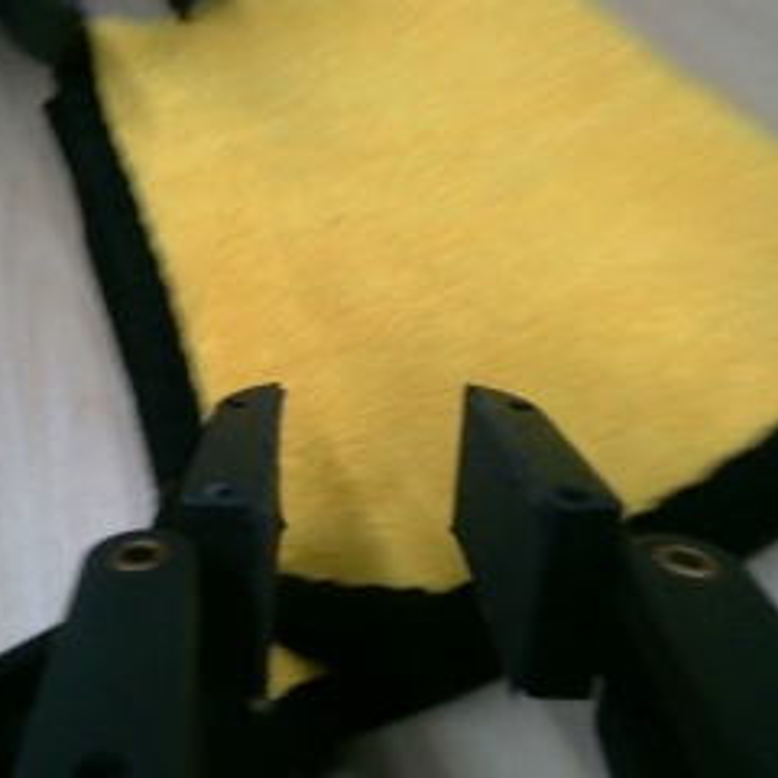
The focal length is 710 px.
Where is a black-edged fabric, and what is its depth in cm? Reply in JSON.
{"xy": [118, 235], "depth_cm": 18.2}
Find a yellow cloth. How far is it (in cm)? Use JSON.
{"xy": [461, 202], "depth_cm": 17.8}
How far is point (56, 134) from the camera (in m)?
0.21
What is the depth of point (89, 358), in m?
0.17
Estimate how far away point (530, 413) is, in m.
0.09
